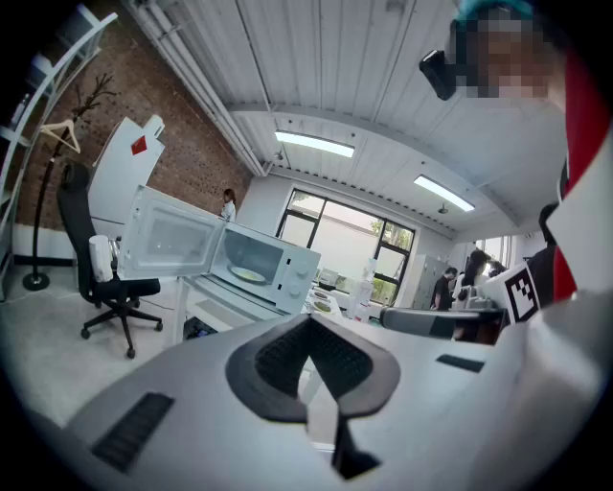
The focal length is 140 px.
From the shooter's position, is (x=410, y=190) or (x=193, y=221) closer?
(x=193, y=221)

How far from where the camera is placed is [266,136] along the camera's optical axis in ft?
7.43

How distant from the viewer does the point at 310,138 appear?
164.6 centimetres

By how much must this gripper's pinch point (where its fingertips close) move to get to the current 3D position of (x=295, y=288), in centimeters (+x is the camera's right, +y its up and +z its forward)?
(-4.8, -9.6, 34.3)

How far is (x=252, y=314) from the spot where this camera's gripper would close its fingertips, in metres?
0.40

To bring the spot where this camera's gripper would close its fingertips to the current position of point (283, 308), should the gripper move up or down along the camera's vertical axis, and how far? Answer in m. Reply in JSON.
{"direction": "down", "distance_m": 0.168}

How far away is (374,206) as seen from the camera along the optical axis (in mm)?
3152

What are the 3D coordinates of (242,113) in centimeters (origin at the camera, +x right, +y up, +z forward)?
(-94.7, 187.0, 157.6)

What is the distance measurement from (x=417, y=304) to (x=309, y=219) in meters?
3.04

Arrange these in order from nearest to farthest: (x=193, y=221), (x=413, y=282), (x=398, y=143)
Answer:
1. (x=193, y=221)
2. (x=398, y=143)
3. (x=413, y=282)

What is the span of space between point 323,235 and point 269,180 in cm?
184.8

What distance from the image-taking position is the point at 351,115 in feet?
4.66

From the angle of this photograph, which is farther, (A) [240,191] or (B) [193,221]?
(A) [240,191]

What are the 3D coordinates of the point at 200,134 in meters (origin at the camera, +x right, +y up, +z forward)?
(-1.587, 1.590, 1.541)

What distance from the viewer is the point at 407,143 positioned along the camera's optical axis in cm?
134.9

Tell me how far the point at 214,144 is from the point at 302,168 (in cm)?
185.5

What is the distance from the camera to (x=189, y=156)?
5.058 ft

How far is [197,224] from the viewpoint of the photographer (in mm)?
398

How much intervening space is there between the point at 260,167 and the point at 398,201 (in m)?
3.21

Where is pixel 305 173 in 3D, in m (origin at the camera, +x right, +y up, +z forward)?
(-0.068, 1.616, 3.184)

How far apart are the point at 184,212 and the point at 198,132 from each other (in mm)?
2273

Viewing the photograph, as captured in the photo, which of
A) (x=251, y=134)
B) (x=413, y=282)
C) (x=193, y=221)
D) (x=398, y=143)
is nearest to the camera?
(x=193, y=221)

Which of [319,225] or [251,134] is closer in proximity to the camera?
[251,134]

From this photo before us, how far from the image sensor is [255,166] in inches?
111.23

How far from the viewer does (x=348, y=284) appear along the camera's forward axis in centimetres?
317.8

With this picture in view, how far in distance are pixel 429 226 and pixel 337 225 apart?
237.9cm

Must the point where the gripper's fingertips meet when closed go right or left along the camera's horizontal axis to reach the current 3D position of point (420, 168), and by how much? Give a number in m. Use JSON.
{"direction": "right", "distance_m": 1.760}
